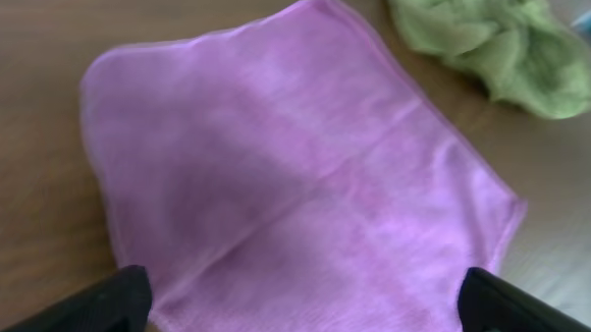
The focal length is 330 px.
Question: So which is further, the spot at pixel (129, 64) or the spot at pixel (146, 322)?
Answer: spot at pixel (129, 64)

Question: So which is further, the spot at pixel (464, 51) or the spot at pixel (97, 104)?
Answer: spot at pixel (464, 51)

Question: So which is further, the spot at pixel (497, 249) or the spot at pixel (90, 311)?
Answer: spot at pixel (497, 249)

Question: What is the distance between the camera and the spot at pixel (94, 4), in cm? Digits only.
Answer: 25.1

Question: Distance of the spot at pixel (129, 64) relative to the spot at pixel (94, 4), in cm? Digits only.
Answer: 6.1

